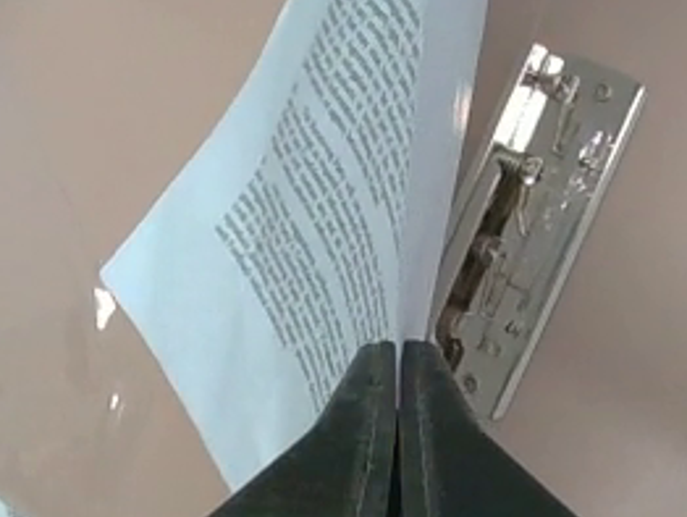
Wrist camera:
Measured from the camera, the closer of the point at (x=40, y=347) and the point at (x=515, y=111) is the point at (x=515, y=111).
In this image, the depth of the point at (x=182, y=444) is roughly 326mm.
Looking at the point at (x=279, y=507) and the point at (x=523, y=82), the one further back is the point at (x=523, y=82).
